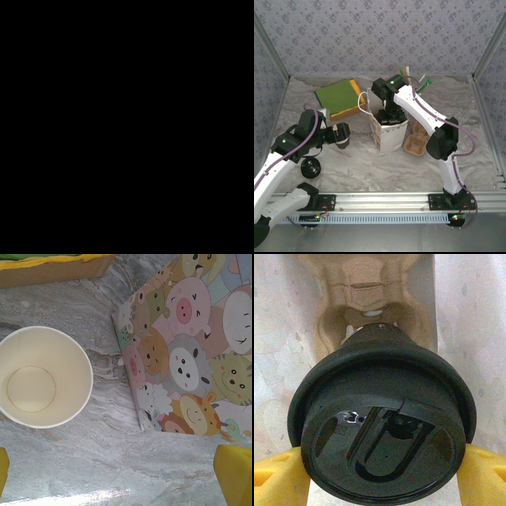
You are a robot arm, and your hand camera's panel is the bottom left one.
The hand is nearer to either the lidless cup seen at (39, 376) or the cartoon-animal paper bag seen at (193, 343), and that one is the cartoon-animal paper bag.
